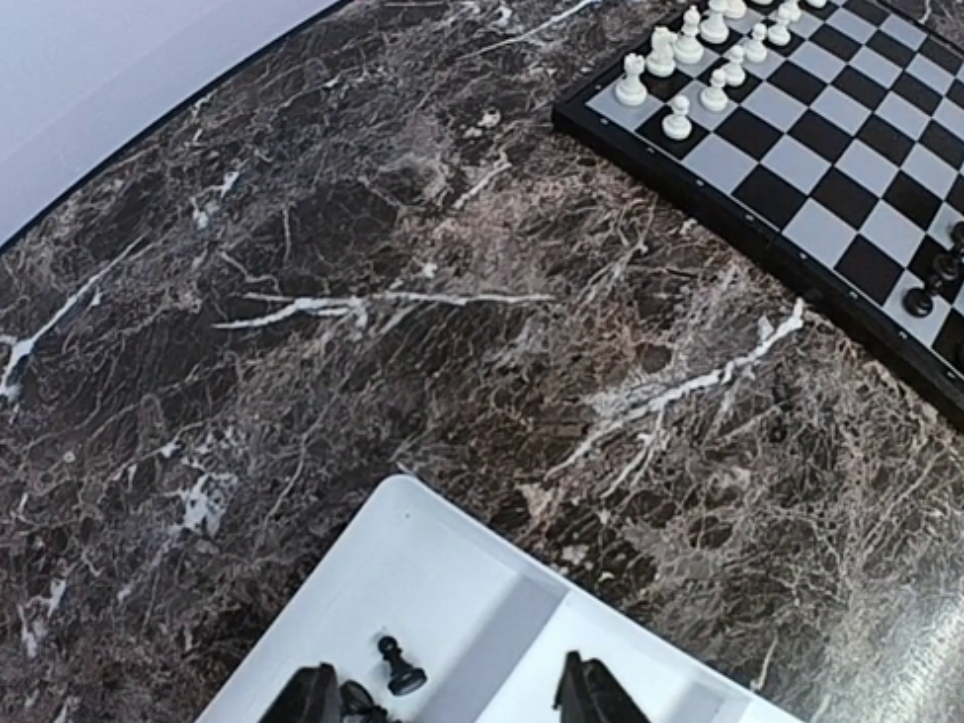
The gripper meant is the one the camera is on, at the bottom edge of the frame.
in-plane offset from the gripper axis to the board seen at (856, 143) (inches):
9 right, 2 up
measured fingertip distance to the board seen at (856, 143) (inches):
15
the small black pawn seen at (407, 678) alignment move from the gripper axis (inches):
1 left, 5 down
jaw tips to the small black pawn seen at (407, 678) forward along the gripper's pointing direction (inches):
4
